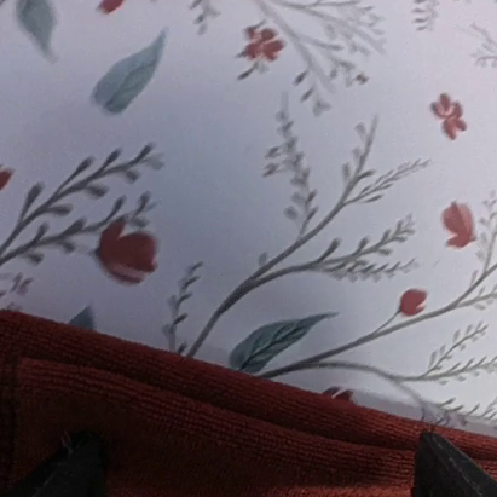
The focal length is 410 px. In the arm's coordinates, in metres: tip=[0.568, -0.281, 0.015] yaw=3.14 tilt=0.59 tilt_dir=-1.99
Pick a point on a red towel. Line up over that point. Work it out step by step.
Red towel: at (230, 458)
Going straight down, the gripper lands at: (252, 449)
Error right in the picture ≈ -0.006 m
Error up in the picture ≈ -0.003 m
Picture right, in the arm's axes = (cos(yaw), sin(yaw)) = (cos(3.14), sin(3.14)) = (-1.000, 0.002)
Picture up, in the arm's axes = (-sin(yaw), cos(yaw)) = (-0.002, -1.000)
Move = error right * picture right + error up * picture up = -0.006 * (-1.000, 0.002) + (-0.003) * (-0.002, -1.000) = (0.006, 0.003) m
New position = tip + move = (0.568, -0.281) + (0.006, 0.003) = (0.574, -0.278) m
Length of the move = sqrt(0.006^2 + 0.003^2) = 0.007 m
Already lined up (within 0.02 m)? 0.007 < 0.02, so yes
